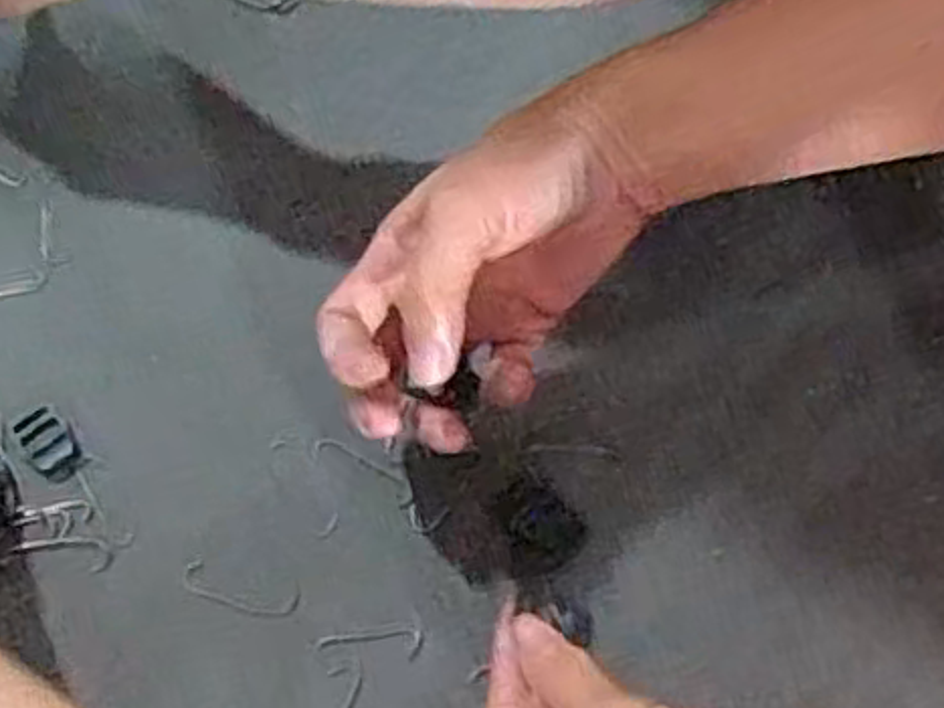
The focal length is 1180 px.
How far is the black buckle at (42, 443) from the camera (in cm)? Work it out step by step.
Opposite edges: (33, 410), (67, 480)
Actual size ≈ 3.1 cm
Size in pixels = √((67 - 33)² + (480 - 410)²) = 78 px
Distance from the camera = focal length × actual size / size in pixels = 1180 × 3.1 / 78 = 46.9 cm
